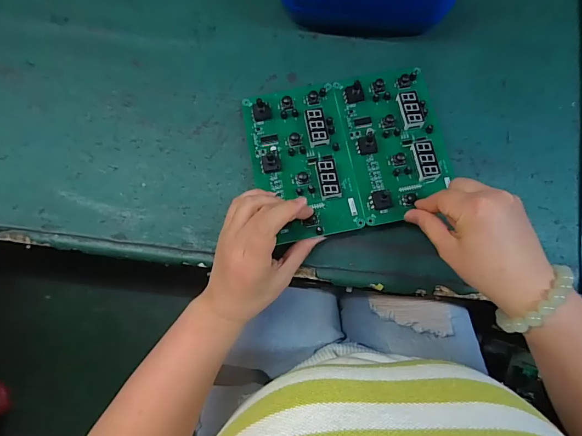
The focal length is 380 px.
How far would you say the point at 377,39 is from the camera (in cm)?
43.1

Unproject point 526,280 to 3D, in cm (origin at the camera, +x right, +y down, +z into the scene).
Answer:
(17.7, 4.7, 27.2)

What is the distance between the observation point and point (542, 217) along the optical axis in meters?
0.389

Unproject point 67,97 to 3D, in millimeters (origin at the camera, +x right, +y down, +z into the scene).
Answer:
(-244, -132, 430)

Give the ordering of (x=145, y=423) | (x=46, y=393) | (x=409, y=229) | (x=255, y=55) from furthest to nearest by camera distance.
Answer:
(x=46, y=393), (x=255, y=55), (x=409, y=229), (x=145, y=423)

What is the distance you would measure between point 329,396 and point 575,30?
481mm

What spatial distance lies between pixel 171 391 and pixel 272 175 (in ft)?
0.719

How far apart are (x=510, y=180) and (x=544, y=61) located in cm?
14.9

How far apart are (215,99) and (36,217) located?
227mm

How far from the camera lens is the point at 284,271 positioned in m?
0.358

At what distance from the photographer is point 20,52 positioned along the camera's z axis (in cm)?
43.9

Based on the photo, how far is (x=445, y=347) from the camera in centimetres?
44.2

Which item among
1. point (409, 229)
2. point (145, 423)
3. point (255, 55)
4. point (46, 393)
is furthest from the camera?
point (46, 393)

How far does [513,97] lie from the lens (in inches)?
16.21

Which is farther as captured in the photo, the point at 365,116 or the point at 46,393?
the point at 46,393

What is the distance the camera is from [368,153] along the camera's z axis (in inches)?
15.10

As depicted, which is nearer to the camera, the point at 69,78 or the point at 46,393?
the point at 69,78

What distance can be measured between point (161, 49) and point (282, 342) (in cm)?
36.6

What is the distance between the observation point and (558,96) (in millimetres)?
404

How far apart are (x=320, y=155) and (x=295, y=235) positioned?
0.291 ft

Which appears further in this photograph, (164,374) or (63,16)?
(63,16)

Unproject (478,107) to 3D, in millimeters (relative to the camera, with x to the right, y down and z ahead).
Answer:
(214, -126, 414)

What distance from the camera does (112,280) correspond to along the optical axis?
1087 millimetres
